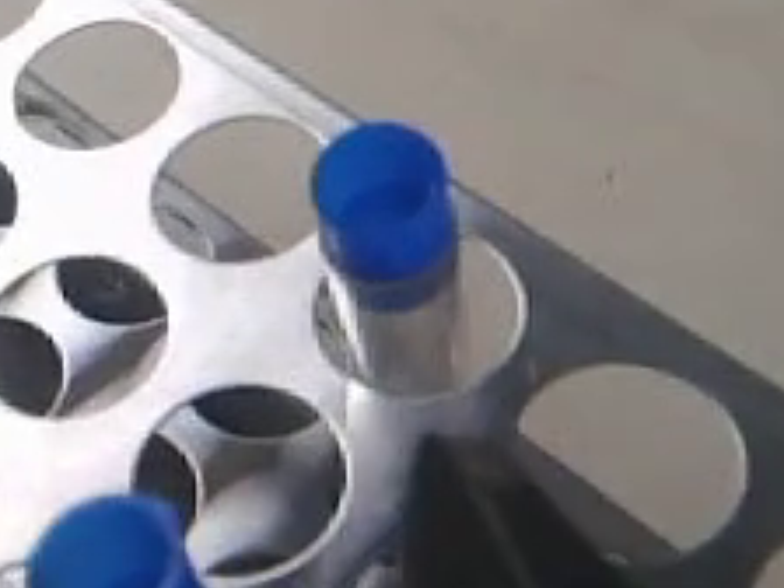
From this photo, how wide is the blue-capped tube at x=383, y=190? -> 1.1 cm
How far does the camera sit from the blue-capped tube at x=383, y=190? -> 14.5 cm
